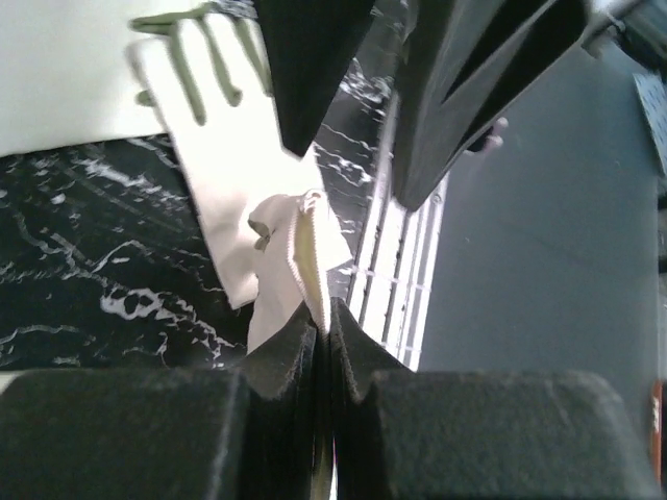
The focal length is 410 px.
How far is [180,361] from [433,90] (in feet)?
0.96

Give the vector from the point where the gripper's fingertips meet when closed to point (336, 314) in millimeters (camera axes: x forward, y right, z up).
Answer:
(-27, 4, 1)

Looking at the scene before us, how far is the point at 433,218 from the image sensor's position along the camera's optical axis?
0.46m

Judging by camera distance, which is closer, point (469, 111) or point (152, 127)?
point (469, 111)

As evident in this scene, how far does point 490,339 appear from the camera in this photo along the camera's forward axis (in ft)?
1.52

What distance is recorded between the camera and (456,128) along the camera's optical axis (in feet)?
0.42

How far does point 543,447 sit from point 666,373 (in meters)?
0.75

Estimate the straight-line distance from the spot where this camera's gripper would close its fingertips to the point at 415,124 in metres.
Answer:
0.07

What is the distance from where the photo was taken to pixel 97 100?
0.33m

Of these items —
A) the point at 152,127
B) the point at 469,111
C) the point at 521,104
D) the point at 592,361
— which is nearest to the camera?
the point at 469,111

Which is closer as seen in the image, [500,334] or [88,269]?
[88,269]

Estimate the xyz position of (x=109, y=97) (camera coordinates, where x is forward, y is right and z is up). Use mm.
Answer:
(334, -178, 129)

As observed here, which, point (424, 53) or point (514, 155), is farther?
point (514, 155)

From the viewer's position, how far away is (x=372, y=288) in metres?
0.41

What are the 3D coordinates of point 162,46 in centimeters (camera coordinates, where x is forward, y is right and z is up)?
(34.6, -14.0, 17.7)

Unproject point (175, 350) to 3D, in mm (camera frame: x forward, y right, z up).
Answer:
(327, -120, -78)

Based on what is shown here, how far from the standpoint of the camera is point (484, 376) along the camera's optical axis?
0.111ft

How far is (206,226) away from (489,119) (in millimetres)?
267

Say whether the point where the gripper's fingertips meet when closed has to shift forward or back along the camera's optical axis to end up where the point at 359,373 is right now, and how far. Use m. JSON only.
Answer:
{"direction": "back", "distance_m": 0.071}

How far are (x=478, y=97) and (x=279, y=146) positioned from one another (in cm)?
27.6

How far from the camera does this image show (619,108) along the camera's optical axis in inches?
26.20

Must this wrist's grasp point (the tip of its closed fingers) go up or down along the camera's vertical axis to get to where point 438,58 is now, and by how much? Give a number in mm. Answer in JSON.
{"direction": "up", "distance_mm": 68}

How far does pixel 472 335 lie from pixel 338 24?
38.0 centimetres

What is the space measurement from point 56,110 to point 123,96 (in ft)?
0.17

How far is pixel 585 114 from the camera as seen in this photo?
62.3 cm

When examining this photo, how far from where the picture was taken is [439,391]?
3.3 cm

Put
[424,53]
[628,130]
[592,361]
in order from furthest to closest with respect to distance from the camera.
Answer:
[628,130], [592,361], [424,53]
